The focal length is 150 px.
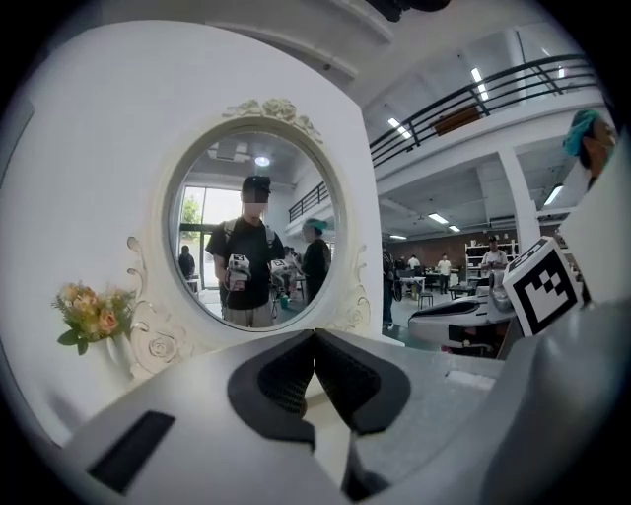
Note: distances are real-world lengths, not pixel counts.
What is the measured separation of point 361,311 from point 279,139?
60.0 centimetres

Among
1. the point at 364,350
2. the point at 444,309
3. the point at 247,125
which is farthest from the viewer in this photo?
the point at 247,125

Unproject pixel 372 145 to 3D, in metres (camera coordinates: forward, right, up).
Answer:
(2.729, 1.236, 2.371)

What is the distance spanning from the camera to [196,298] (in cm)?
26.8

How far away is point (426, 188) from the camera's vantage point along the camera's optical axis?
2281mm

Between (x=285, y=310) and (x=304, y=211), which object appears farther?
(x=304, y=211)

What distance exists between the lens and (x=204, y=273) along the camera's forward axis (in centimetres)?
28.5

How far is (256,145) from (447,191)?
3.562 m

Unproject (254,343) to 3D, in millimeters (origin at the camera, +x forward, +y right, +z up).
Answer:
(80, -37, -55)

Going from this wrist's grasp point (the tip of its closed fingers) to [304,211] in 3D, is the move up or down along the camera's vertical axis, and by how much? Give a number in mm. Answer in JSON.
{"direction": "up", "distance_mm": 175}

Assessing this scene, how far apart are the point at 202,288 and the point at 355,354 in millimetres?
342

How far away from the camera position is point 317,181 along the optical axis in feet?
1.444

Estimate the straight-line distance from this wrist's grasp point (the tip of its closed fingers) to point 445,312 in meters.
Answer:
0.181

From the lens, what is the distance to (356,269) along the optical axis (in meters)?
0.456

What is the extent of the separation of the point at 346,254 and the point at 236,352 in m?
0.395

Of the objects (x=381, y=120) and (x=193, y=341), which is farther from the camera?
(x=381, y=120)

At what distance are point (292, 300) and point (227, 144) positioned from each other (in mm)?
455

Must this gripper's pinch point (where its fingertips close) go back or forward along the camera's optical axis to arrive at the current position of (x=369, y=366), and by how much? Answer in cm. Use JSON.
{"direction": "back", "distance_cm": 5.3}

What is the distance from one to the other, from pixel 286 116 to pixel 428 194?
10.977 feet

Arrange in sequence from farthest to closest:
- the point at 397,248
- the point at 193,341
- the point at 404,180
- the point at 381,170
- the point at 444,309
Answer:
the point at 397,248 → the point at 381,170 → the point at 404,180 → the point at 193,341 → the point at 444,309

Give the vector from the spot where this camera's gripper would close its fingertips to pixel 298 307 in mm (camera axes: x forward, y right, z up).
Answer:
(276, -55, -91)

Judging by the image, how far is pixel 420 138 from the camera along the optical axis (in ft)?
6.227

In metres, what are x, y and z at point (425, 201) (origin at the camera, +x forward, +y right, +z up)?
(2.892, 2.535, 1.204)

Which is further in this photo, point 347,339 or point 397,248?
point 397,248

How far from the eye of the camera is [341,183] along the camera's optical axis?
44.2cm

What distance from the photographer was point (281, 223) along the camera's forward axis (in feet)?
1.272

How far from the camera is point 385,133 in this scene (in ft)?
7.950
